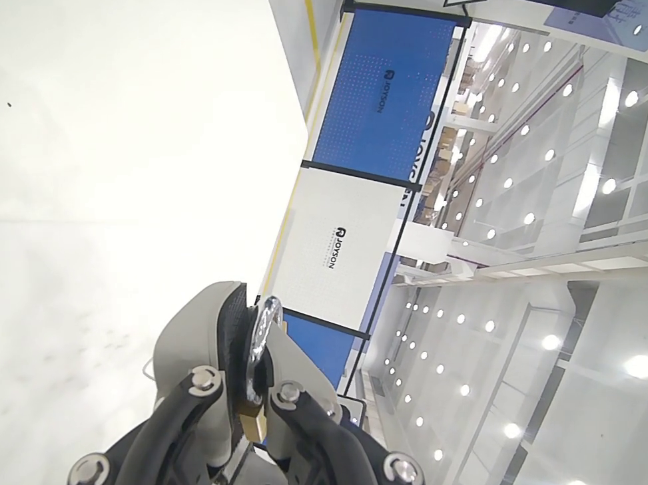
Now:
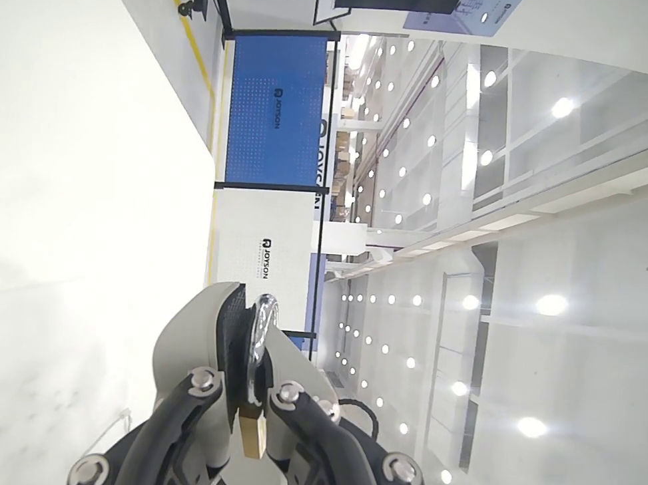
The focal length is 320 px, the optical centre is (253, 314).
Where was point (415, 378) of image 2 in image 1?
[465, 406]
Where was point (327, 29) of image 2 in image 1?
[457, 13]
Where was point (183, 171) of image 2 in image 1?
[275, 138]
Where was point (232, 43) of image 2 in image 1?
[350, 16]
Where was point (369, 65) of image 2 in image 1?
[495, 60]
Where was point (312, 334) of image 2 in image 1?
[365, 335]
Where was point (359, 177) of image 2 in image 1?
[458, 180]
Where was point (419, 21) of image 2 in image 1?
[563, 20]
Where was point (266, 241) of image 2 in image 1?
[341, 230]
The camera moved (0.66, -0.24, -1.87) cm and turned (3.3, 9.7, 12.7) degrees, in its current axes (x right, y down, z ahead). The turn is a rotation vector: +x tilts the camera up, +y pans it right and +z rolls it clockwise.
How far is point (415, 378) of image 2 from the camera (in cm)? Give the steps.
In image 1: (465, 406)
Lens distortion: small
With the camera's turn undone = (465, 406) rotated by (-3.3, -9.7, -12.7) degrees = (412, 377)
Disparity in x = 412 - 415 = -3 px, too small to triangulate
Depth by eye ≈ 747.3 cm
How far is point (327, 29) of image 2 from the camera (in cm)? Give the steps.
In image 1: (457, 13)
Lens distortion: too large to triangulate
Depth by eye ≈ 278.0 cm
